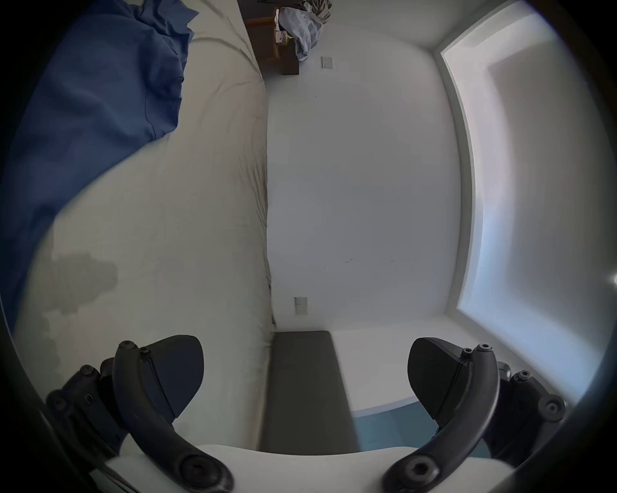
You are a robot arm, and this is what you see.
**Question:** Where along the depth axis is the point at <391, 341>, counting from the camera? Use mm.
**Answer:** Depth: 1329 mm.

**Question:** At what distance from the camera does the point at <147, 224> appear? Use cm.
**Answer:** The depth is 23 cm.

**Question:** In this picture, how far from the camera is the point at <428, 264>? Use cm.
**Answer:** Depth: 148 cm.

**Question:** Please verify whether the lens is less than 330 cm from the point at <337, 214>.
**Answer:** Yes.

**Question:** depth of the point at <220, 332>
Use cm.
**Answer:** Close to 49 cm.

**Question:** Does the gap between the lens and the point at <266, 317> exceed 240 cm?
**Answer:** No.

